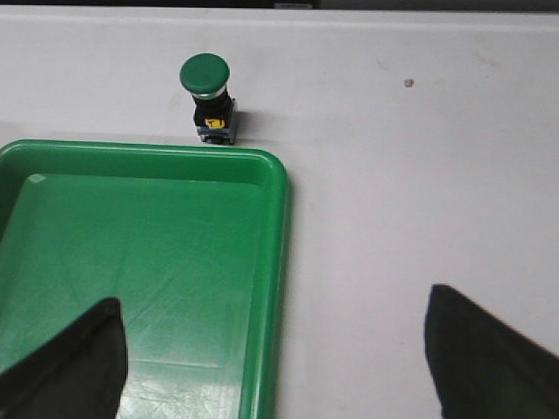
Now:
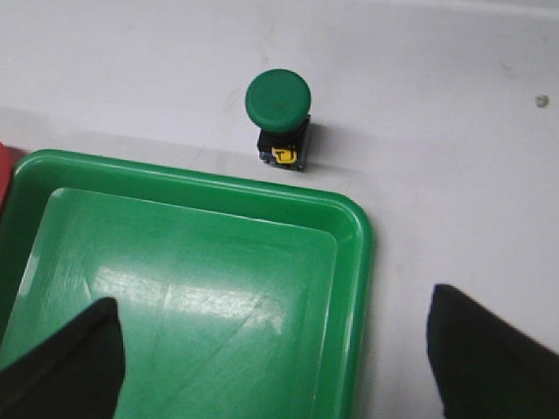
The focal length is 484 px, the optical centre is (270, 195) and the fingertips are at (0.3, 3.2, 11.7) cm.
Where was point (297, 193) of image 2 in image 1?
[227, 152]
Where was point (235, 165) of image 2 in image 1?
[178, 142]
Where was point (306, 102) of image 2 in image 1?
[225, 71]
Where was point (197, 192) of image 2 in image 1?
[148, 162]
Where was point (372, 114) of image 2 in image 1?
[285, 101]
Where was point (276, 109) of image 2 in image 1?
[203, 78]
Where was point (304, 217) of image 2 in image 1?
[234, 173]
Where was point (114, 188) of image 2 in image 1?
[79, 168]
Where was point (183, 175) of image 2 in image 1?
[136, 148]
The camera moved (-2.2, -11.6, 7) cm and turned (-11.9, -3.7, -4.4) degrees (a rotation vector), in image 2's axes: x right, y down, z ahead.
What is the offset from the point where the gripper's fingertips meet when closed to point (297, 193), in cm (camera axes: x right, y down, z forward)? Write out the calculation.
Same point in image 1: (227, 152)
Lens distortion: small
With the camera's turn undone = (227, 152) rotated by (11.9, 3.7, 4.4) degrees = (265, 46)
Disparity in y = 46 - 193 = -147 px
Pixels from centre = 46 - 195 = -149 px
Depth = (focal length · move down - pixels from centre · move ahead) / disparity = (484 · (-11.6) - (-149) · 7) / (-147) = (-5614.4 - (-1043)) / (-147) = -4571.4 / (-147) = 31.1 cm
Right of the camera = (x - centre x) · depth / focal length = (297 - 270) · 31.1 / 484 = 1.7 cm
Down from the camera = (y - centre y) · depth / focal length = (193 - 195) · 31.1 / 484 = -0.1 cm
Offset = (right, down, depth) - fingertips = (1.7, -0.1, 31.1) - (0.3, 3.2, 11.7) = (1.4, -3.3, 19.4) cm
Between the fingers? no
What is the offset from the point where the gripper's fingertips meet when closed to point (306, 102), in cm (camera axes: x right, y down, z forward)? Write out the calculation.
Same point in image 1: (225, 71)
Lens distortion: small
With the camera's turn undone = (225, 71) rotated by (11.9, 3.7, 4.4) degrees = (269, -45)
Disparity in y = -45 - 102 = -147 px
Pixels from centre = -45 - 195 = -240 px
Depth = (focal length · move down - pixels from centre · move ahead) / disparity = (484 · (-11.6) - (-240) · 7) / (-147) = (-5614.4 - (-1680)) / (-147) = -3934.4 / (-147) = 26.8 cm
Right of the camera = (x - centre x) · depth / focal length = (306 - 270) · 26.8 / 484 = 2.0 cm
Down from the camera = (y - centre y) · depth / focal length = (102 - 195) · 26.8 / 484 = -5.1 cm
Offset = (right, down, depth) - fingertips = (2.0, -5.1, 26.8) - (0.3, 3.2, 11.7) = (1.7, -8.3, 15.1) cm
Between the fingers? no
